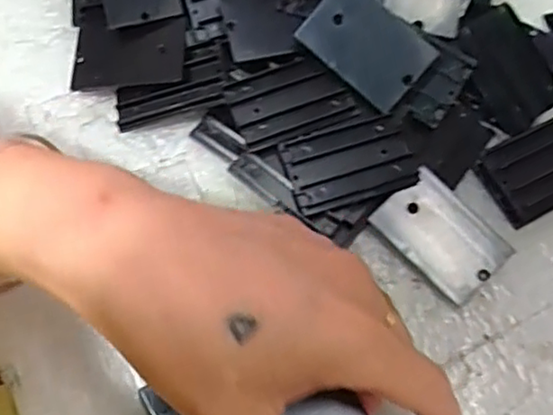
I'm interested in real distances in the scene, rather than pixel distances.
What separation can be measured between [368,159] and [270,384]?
0.13 m

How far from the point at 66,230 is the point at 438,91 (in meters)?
0.19

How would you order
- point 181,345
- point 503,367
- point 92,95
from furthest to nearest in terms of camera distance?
point 92,95 > point 503,367 > point 181,345

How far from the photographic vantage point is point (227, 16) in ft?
1.02

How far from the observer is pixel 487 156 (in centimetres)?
30.3

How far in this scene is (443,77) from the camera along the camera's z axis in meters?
0.30

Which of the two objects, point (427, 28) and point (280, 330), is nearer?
point (280, 330)

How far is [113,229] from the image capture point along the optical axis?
185mm

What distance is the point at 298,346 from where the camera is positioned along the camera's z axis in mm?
191

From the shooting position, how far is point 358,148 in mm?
289

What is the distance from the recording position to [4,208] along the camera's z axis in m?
0.19

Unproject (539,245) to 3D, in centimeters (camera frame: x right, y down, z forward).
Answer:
(12.1, 1.7, 29.9)

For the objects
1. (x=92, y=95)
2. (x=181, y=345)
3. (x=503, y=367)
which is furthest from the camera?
(x=92, y=95)

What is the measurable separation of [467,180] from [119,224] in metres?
0.18

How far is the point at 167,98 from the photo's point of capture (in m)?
0.30

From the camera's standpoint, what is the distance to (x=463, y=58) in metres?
0.30

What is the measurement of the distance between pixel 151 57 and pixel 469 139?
0.516ft

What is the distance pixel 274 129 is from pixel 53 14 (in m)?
0.13

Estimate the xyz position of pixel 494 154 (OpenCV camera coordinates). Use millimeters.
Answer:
(101, -25, 302)

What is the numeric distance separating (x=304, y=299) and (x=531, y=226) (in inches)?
6.18

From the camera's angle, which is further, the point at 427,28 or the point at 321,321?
the point at 427,28

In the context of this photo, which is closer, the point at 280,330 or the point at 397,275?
the point at 280,330

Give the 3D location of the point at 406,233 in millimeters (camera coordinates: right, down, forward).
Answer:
(58, 12, 289)
